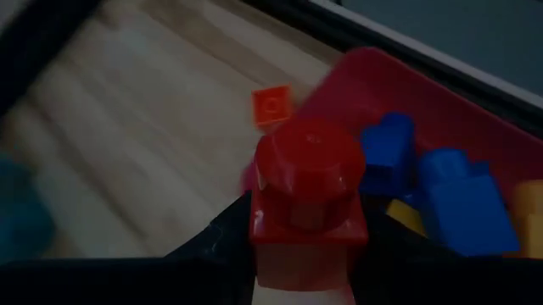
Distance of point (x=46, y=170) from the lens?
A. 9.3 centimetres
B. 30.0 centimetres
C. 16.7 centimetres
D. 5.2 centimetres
B.
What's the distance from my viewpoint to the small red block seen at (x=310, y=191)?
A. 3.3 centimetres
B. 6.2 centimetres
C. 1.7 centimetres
B.
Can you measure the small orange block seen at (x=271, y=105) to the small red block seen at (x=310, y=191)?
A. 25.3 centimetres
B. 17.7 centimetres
B.
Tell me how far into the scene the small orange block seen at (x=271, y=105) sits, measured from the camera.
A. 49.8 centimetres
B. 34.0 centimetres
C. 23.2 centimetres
C.
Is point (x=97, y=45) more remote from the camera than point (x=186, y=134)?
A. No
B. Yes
B.
